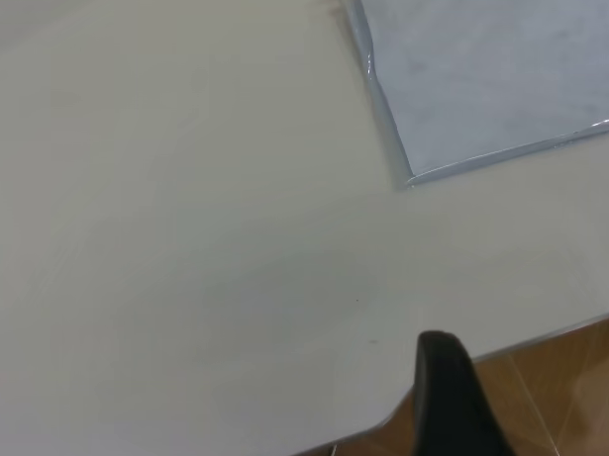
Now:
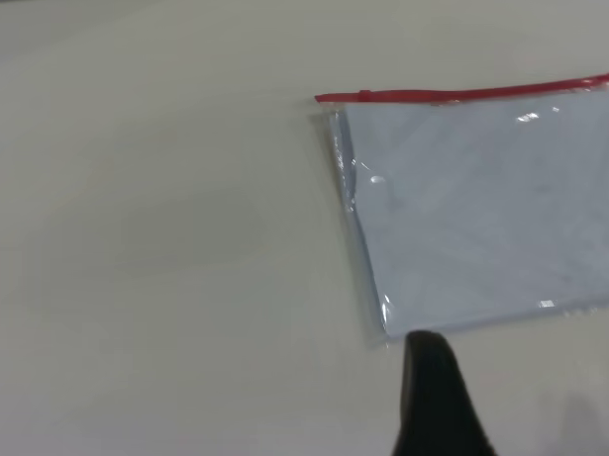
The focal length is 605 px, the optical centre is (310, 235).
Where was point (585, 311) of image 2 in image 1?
[607, 132]
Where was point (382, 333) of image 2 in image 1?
[409, 177]
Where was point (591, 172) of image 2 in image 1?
[602, 11]
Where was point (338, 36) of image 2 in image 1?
out of view
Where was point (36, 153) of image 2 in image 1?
[92, 80]
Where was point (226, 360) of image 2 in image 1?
[267, 217]
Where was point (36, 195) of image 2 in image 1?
[95, 111]
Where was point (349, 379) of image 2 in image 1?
[379, 219]
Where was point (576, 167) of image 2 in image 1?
[586, 9]
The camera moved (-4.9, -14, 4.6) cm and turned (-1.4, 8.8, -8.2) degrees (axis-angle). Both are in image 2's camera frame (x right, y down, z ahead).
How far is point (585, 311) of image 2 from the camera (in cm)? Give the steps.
In image 1: (607, 132)
Lens distortion: small
Without the rotation = (607, 132) rotated by (1.4, -8.8, 8.2) degrees = (512, 158)
Disparity in y = 158 - 311 = -153 px
Pixels from centre = 158 - 235 = -77 px
Depth = (focal length * move down - pixels from centre * move ahead) / disparity = (605 * (-14) - (-77) * 4.6) / (-153) = (-8470 - (-354.2)) / (-153) = -8115.8 / (-153) = 53.0 cm
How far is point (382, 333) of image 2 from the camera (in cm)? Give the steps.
In image 1: (409, 177)
Lens distortion: small
Without the rotation = (409, 177) rotated by (1.4, -8.8, 8.2) degrees = (324, 171)
Disparity in y = 171 - 333 = -162 px
Pixels from centre = 171 - 235 = -64 px
Depth = (focal length * move down - pixels from centre * move ahead) / disparity = (605 * (-14) - (-64) * 4.6) / (-162) = (-8470 - (-294.4)) / (-162) = -8175.6 / (-162) = 50.5 cm
